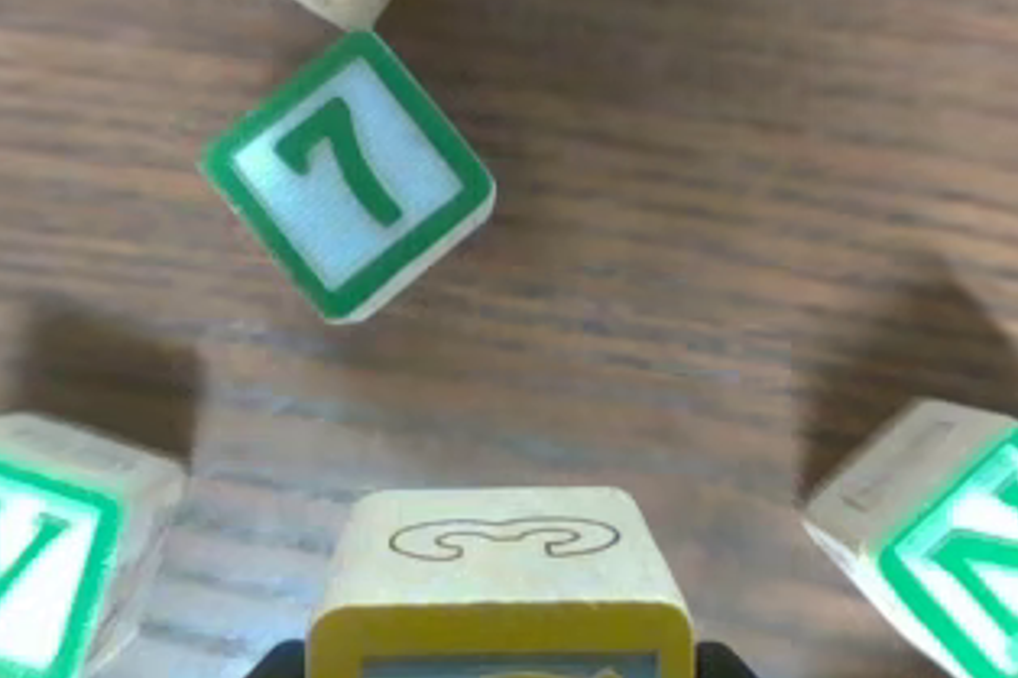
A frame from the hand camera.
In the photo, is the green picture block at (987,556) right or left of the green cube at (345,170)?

right

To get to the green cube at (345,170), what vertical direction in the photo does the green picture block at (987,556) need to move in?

up

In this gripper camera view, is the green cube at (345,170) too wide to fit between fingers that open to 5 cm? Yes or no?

no

